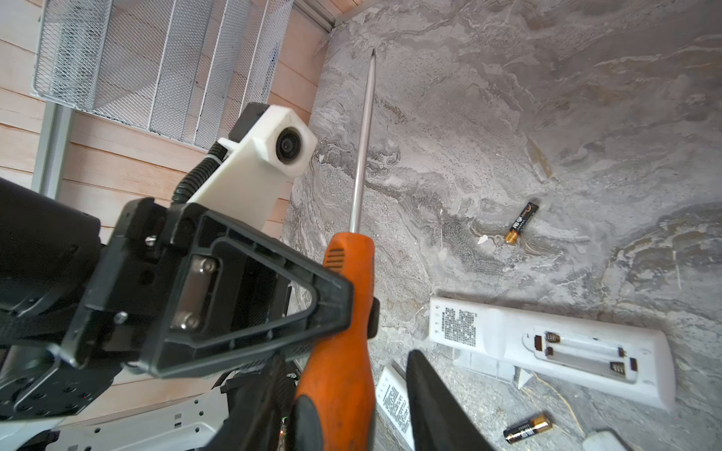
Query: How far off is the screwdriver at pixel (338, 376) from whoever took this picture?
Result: 3.3 inches.
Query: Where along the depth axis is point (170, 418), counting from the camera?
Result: 13.9 inches.
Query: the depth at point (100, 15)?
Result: 15.1 inches.
